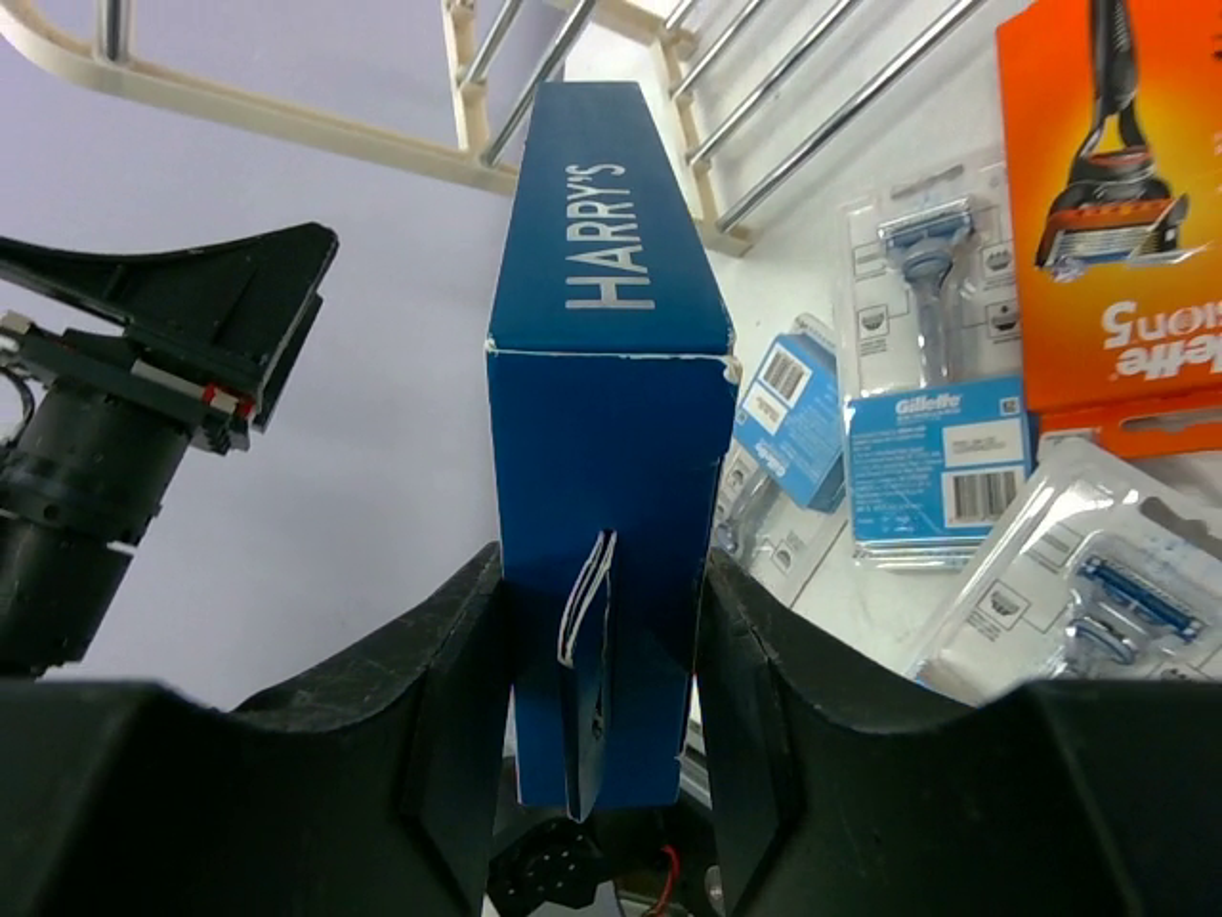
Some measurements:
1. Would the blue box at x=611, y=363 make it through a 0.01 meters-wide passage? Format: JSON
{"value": false}
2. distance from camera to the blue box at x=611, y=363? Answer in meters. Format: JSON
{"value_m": 0.096}
